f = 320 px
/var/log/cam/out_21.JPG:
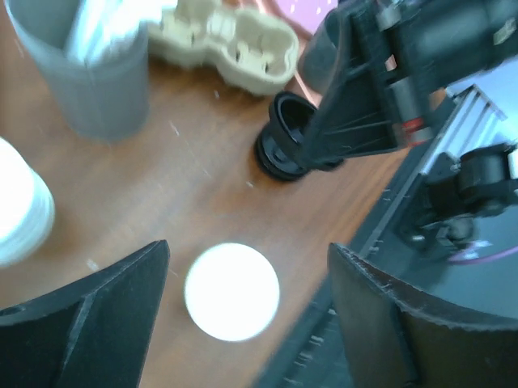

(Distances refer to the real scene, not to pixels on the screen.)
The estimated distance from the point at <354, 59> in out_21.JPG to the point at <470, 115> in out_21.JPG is 0.574 meters.
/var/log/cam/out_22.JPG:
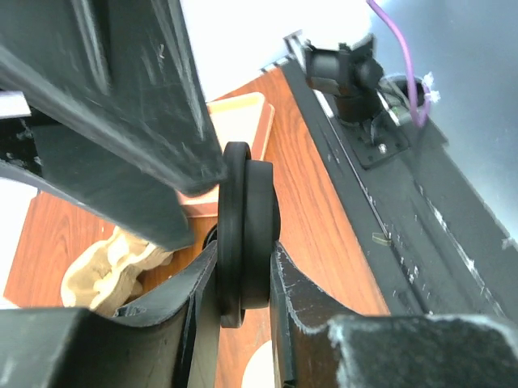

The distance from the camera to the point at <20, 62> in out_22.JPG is 0.069 meters.
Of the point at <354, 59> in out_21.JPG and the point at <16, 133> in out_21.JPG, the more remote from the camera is the point at <16, 133> in out_21.JPG.
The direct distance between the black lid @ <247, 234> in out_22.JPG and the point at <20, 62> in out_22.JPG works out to 0.081 meters.
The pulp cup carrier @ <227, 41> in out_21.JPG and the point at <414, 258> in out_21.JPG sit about 0.416 meters from each other.
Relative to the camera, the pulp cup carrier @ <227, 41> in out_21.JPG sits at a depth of 0.401 meters.
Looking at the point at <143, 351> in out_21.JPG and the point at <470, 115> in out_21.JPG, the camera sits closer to the point at <143, 351> in out_21.JPG.
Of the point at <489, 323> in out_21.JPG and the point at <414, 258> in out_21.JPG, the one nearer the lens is the point at <489, 323> in out_21.JPG.
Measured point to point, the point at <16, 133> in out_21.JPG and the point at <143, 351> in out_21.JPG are 0.363 meters apart.
